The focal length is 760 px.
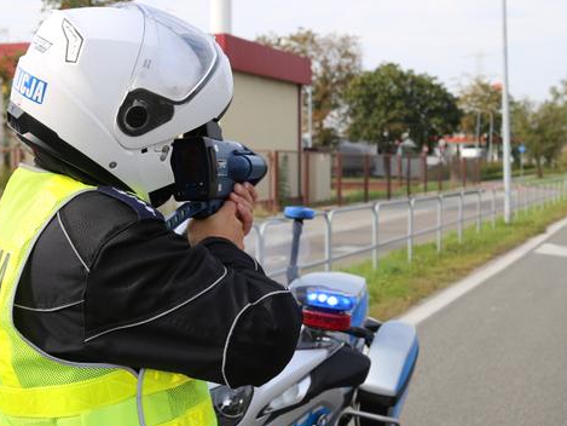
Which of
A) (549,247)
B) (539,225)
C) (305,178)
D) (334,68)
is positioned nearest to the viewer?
(549,247)

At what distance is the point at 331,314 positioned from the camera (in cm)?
267

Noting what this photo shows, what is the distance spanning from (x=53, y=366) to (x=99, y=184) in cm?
39

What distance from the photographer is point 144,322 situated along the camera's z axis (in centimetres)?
142

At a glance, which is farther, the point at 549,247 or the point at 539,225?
the point at 539,225

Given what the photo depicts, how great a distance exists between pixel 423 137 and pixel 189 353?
46985mm

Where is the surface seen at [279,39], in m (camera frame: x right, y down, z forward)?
(-0.22, -10.39, 45.64)

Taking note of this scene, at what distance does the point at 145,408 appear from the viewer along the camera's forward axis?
1515mm

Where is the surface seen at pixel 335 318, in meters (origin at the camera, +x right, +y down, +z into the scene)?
(0.18, 0.37, 2.65)

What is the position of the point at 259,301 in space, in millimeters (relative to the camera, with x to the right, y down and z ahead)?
(-47, 174, 1494)

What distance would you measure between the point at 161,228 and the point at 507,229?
15.2 meters

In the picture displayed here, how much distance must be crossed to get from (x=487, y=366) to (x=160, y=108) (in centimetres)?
460

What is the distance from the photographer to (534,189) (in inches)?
863

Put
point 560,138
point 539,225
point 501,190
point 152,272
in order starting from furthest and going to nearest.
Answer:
point 560,138 > point 501,190 > point 539,225 > point 152,272

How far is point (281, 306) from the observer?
5.01 feet

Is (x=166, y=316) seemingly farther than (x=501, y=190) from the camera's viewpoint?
No

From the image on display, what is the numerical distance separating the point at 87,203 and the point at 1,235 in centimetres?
24

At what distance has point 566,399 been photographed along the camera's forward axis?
15.9ft

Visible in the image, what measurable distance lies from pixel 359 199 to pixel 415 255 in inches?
757

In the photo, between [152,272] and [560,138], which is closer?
[152,272]

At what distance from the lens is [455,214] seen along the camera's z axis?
12.8 m

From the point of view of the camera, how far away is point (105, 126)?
1586mm

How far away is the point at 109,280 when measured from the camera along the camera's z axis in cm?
139
